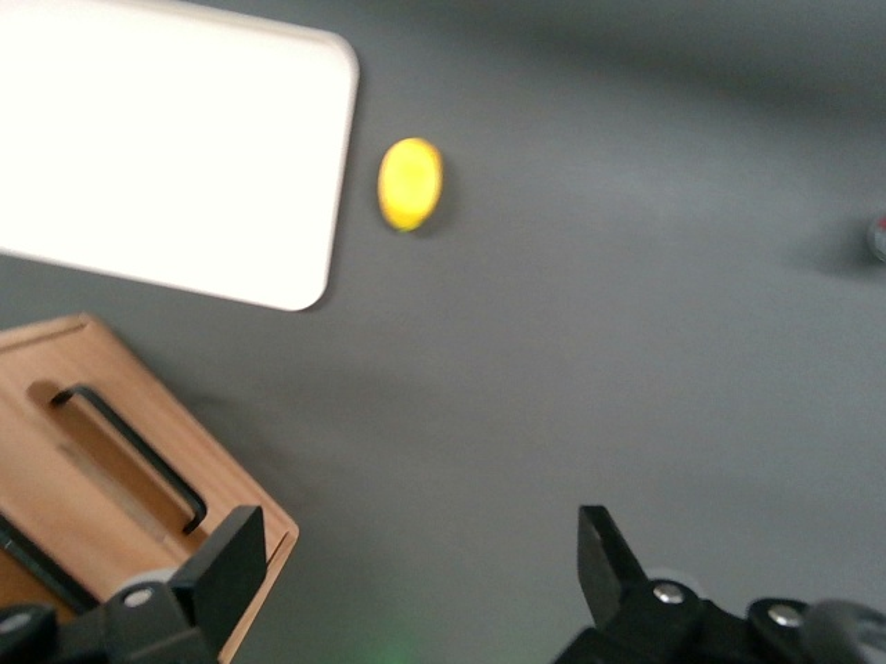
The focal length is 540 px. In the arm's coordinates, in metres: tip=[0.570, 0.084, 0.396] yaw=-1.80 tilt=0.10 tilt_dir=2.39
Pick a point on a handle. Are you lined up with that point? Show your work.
Handle: pixel (78, 390)
Going straight down, the gripper lands at: (460, 299)
Error right in the image ≈ -0.337 m
Error up in the image ≈ -0.057 m
Image right, in the arm's axes = (cos(yaw), sin(yaw)) = (cos(-1.80), sin(-1.80)) = (-0.227, -0.974)
Image up, in the arm's axes = (-sin(yaw), cos(yaw)) = (0.974, -0.227)
Move = error right × image right + error up × image up = -0.337 × (-0.227, -0.974) + (-0.057) × (0.974, -0.227) = (0.021, 0.341) m
Target = tip + move = (0.570, 0.084) + (0.021, 0.341) = (0.591, 0.425) m
Length of the move = √(0.021² + 0.341²) = 0.342 m
Lined up (within 0.02 m)? 0.342 ≥ 0.02, so no
